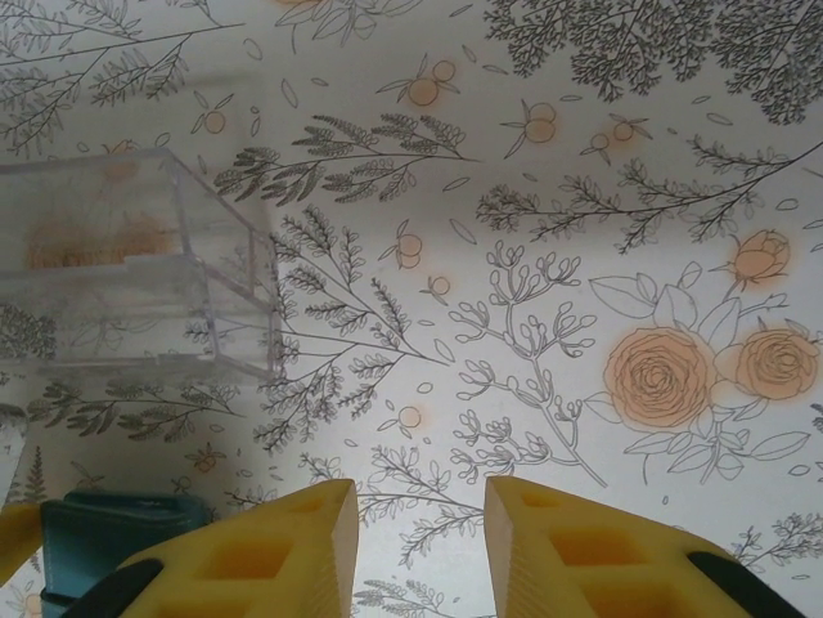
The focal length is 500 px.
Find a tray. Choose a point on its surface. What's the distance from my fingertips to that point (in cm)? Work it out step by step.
Where the fingertips would meet: at (421, 500), depth ~ 9.3 cm
Tray: at (130, 271), depth ~ 22.2 cm
Ahead = object depth - fingertip depth = 22.2 - 9.3 = 12.9 cm
Right of the fingertips ~ -12.8 cm
Down from the fingertips ~ -5.2 cm
Straight-line distance = sqrt(ahead**2 + right**2 + down**2) = sqrt(12.9**2 + (-12.8)**2 + (-5.2)**2) = 18.9 cm
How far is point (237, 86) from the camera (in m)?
0.21
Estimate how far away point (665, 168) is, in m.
0.18
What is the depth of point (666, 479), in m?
0.19
